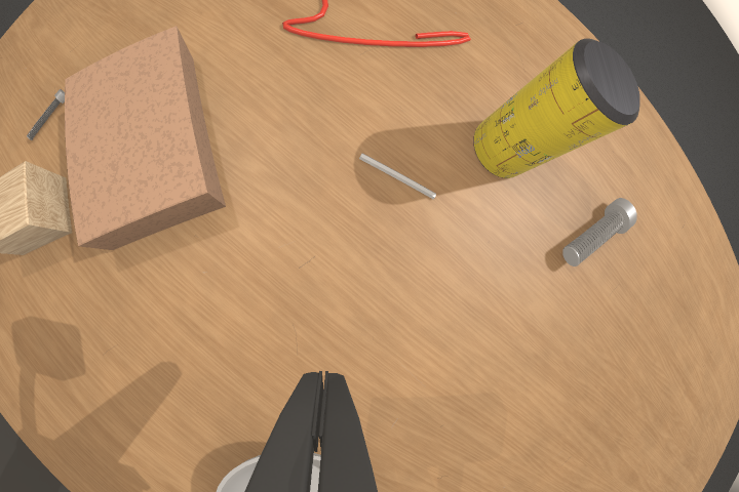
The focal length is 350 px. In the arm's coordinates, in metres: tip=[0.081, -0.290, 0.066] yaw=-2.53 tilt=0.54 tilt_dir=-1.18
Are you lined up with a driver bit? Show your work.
Driver bit: at (397, 175)
Going straight down, the gripper lands at: (317, 321)
Offset right in the picture ≈ 0.054 m
Offset up in the picture ≈ 0.105 m
Picture right, in the arm's axes = (cos(yaw), sin(yaw)) = (cos(-2.53), sin(-2.53)) = (-0.819, -0.574)
Picture up, in the arm's axes = (-sin(yaw), cos(yaw)) = (0.574, -0.819)
Move = offset right × picture right + offset up × picture up = 0.054 × (-0.819, -0.574) + 0.105 × (0.574, -0.819) = (0.016, -0.117) m
Target = tip + move = (0.081, -0.290) + (0.016, -0.117) = (0.097, -0.407) m
Length of the move = √(0.016² + (-0.117)²) = 0.118 m
Lined up (within 0.02 m)? 0.118 ≥ 0.02, so no
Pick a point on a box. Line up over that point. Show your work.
Box: at (138, 144)
Going straight down, the gripper lands at: (317, 321)
Offset right in the picture ≈ -0.121 m
Offset up in the picture ≈ 0.110 m
Picture right, in the arm's axes = (cos(yaw), sin(yaw)) = (cos(-2.53), sin(-2.53)) = (-0.819, -0.574)
Picture up, in the arm's axes = (-sin(yaw), cos(yaw)) = (0.574, -0.819)
Move = offset right × picture right + offset up × picture up = -0.121 × (-0.819, -0.574) + 0.110 × (0.574, -0.819) = (0.162, -0.021) m
Target = tip + move = (0.081, -0.290) + (0.162, -0.021) = (0.243, -0.311) m
Length of the move = √(0.162² + (-0.021)²) = 0.163 m
Lined up to begin with (within 0.02 m)? 0.163 ≥ 0.02, so no
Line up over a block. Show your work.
Block: at (23, 210)
Going straight down, the gripper lands at: (317, 321)
Offset right in the picture ≈ -0.212 m
Offset up in the picture ≈ 0.067 m
Picture right, in the arm's axes = (cos(yaw), sin(yaw)) = (cos(-2.53), sin(-2.53)) = (-0.819, -0.574)
Picture up, in the arm's axes = (-sin(yaw), cos(yaw)) = (0.574, -0.819)
Move = offset right × picture right + offset up × picture up = -0.212 × (-0.819, -0.574) + 0.067 × (0.574, -0.819) = (0.212, 0.067) m
Target = tip + move = (0.081, -0.290) + (0.212, 0.067) = (0.293, -0.223) m
Length of the move = √(0.212² + 0.067²) = 0.222 m
Lined up to begin with (within 0.02 m)? 0.222 ≥ 0.02, so no
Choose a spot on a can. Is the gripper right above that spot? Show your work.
Can: at (559, 111)
Going straight down, the gripper lands at: (317, 321)
Offset right in the picture ≈ 0.122 m
Offset up in the picture ≈ 0.123 m
Picture right, in the arm's axes = (cos(yaw), sin(yaw)) = (cos(-2.53), sin(-2.53)) = (-0.819, -0.574)
Picture up, in the arm's axes = (-sin(yaw), cos(yaw)) = (0.574, -0.819)
Move = offset right × picture right + offset up × picture up = 0.122 × (-0.819, -0.574) + 0.123 × (0.574, -0.819) = (-0.029, -0.171) m
Target = tip + move = (0.081, -0.290) + (-0.029, -0.171) = (0.052, -0.461) m
Length of the move = √((-0.029)² + (-0.171)²) = 0.173 m
Lined up (within 0.02 m)? 0.173 ≥ 0.02, so no
